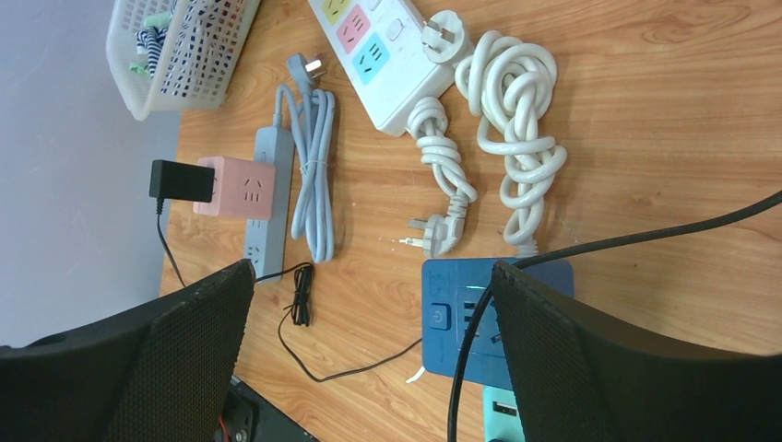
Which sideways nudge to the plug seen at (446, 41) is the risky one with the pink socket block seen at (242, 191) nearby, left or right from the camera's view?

left

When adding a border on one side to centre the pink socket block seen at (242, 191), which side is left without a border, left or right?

right

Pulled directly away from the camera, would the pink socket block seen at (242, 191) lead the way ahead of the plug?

yes

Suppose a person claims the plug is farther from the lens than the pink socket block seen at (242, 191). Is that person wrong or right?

wrong

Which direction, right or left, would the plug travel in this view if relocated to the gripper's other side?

left

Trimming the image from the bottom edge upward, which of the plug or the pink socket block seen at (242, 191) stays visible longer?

the plug

